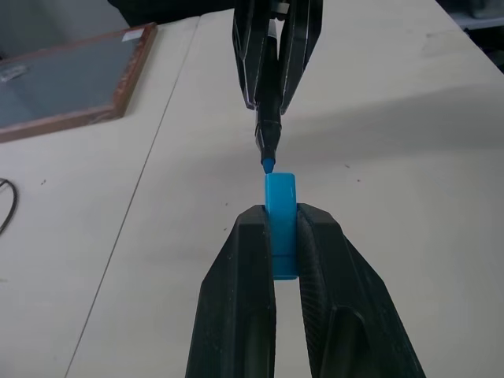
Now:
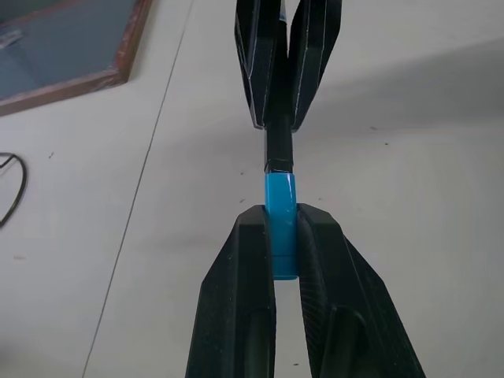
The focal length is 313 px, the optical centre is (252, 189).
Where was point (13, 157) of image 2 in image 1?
[6, 182]
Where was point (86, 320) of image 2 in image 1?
[68, 338]
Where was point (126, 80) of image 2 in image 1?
[122, 115]
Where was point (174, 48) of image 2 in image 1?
[169, 88]
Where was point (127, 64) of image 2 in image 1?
[125, 100]
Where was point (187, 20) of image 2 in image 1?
[182, 64]
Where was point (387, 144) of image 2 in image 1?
[359, 175]
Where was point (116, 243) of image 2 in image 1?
[104, 264]
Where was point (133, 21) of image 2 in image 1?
[132, 63]
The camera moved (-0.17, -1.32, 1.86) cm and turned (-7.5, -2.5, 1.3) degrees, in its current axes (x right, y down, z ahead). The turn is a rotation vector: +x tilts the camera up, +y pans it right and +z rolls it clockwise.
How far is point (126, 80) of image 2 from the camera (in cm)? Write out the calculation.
Same point in image 1: (122, 115)
Lens distortion: small
With the camera's turn undone = (122, 115) rotated by (7.5, 2.5, -1.3) degrees = (131, 75)
Shift in x = 131 - 126 = 5 px, too small to triangulate
Estimated depth: about 37.1 cm
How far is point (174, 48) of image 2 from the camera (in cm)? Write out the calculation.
Same point in image 1: (169, 88)
Lens distortion: small
With the camera's turn undone = (169, 88) rotated by (7.5, 2.5, -1.3) degrees = (177, 44)
Shift in y = 44 - 48 = -4 px, too small to triangulate
Estimated depth: about 39.2 cm
